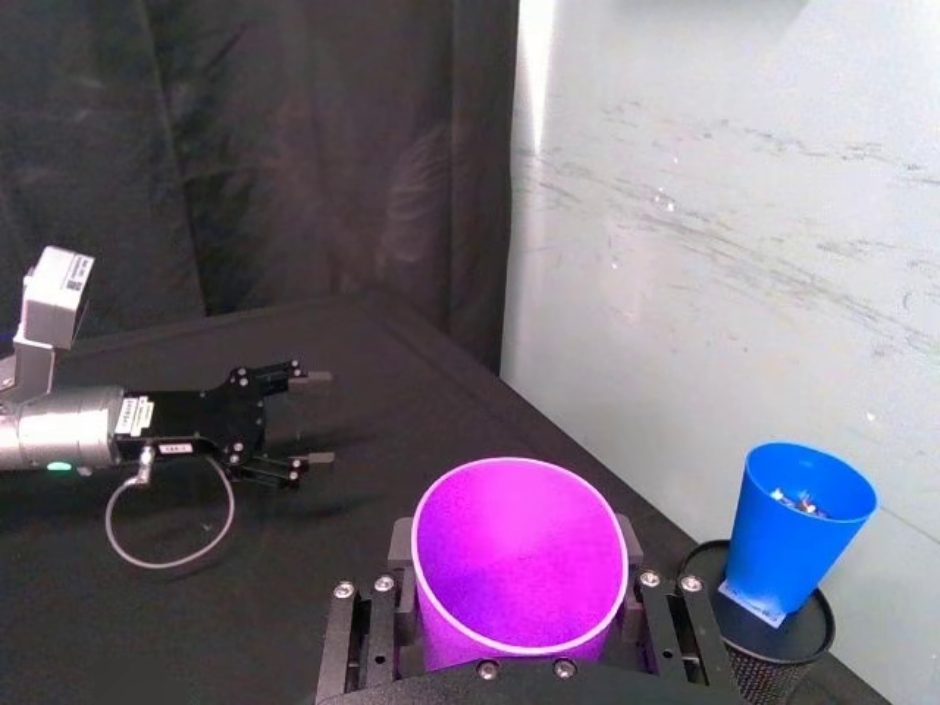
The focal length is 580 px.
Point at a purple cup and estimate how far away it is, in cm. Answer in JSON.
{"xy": [517, 544], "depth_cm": 16.8}
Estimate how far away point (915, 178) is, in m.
0.520
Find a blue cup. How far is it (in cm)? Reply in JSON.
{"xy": [820, 520], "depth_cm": 27.8}
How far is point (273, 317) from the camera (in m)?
0.826
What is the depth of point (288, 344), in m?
0.763
